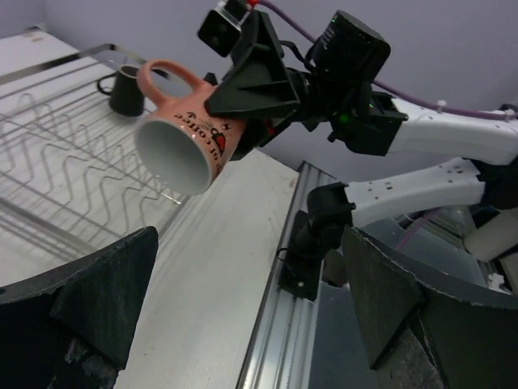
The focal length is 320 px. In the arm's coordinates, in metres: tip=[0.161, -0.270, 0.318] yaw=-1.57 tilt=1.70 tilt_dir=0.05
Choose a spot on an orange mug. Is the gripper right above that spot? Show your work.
Orange mug: at (184, 145)
Going straight down, the gripper lands: below the image
Error right in the image ~ -0.043 m
Error up in the image ~ 0.108 m
Image right, in the arm's axes = (cos(yaw), sin(yaw)) = (cos(-1.57), sin(-1.57)) = (0.001, -1.000)
Image up, in the arm's axes = (-sin(yaw), cos(yaw)) = (1.000, 0.001)
Move = error right * image right + error up * image up = -0.043 * (0.001, -1.000) + 0.108 * (1.000, 0.001) = (0.108, 0.043) m
Goal = tip + move = (0.161, -0.270) + (0.108, 0.043) = (0.269, -0.227) m
Length of the move = sqrt(0.108**2 + 0.043**2) = 0.116 m
Lined up (within 0.02 m)? 0.116 >= 0.02, so no
